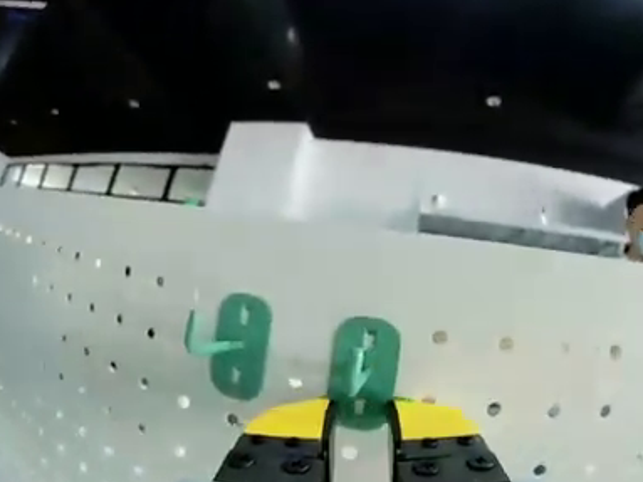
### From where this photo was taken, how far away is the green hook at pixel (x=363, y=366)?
Its depth is about 0.4 ft.

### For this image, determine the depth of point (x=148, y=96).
Somewhere near 9.1 ft.

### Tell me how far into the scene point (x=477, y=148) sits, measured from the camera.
The depth is 8.3 ft.

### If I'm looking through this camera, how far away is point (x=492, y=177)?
Roughly 8.3 ft.

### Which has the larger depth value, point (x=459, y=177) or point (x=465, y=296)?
It would be point (x=459, y=177).

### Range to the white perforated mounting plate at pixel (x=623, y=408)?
Maybe 0.3 ft.

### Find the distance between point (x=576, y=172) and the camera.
It's roughly 7.7 ft from the lens.

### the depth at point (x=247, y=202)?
Around 9.3 ft.

